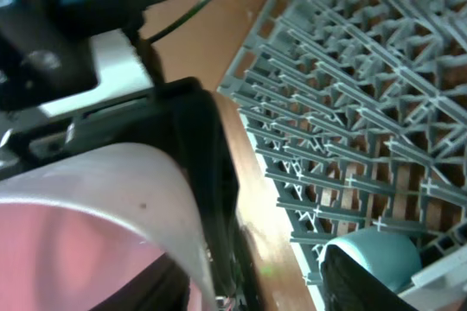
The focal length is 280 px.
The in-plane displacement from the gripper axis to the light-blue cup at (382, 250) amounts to 119 mm right and 118 mm down.
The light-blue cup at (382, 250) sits 260 mm from the camera.
